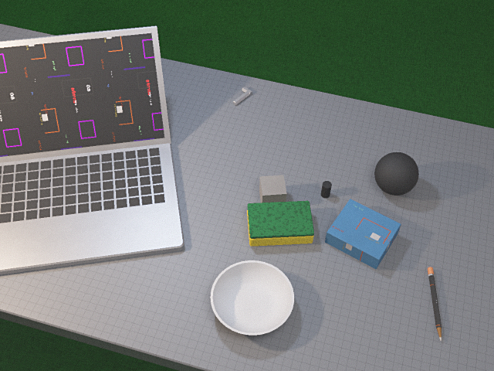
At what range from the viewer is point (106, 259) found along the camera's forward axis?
0.948m

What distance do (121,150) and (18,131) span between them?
0.161 m

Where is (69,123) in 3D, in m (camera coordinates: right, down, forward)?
(-0.280, -0.098, 1.042)

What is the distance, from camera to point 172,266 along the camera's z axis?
3.112 ft

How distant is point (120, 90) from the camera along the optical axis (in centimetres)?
103.7

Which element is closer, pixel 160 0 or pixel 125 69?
pixel 125 69

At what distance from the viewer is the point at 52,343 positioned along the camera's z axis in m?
1.591

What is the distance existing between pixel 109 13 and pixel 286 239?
1.664 meters

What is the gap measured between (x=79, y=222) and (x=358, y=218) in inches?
16.16

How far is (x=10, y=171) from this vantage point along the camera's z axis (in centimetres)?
103.5

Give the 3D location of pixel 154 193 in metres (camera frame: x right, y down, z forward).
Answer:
(-0.141, 0.012, 1.013)

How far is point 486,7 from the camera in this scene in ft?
7.946

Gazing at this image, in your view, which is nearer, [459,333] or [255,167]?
[459,333]

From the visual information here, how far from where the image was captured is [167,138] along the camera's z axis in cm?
107.4

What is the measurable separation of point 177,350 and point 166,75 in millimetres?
529

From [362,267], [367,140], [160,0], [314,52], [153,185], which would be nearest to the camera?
[362,267]

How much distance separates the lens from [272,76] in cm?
217.8
